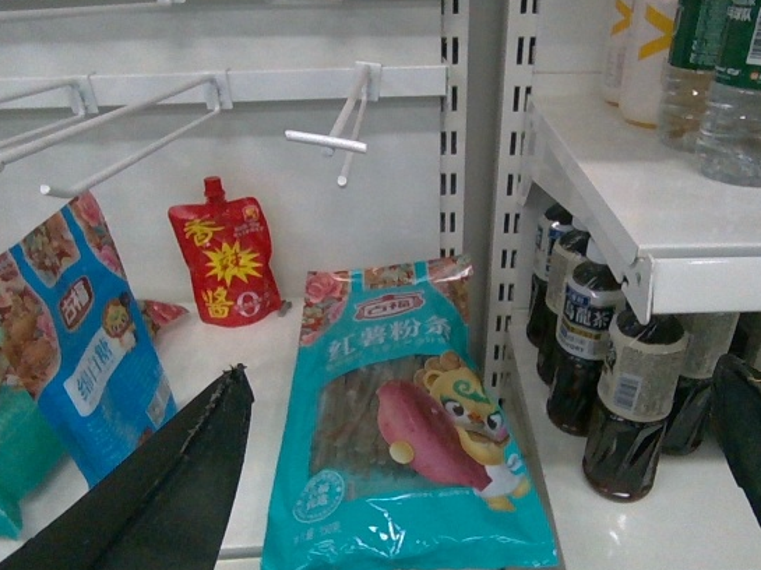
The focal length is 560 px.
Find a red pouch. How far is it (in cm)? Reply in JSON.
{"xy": [224, 238], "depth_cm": 60.5}
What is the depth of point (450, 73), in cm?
59.3
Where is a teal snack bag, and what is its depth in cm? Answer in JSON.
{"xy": [404, 475], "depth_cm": 41.1}
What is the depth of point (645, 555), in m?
0.454
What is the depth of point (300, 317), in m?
0.666
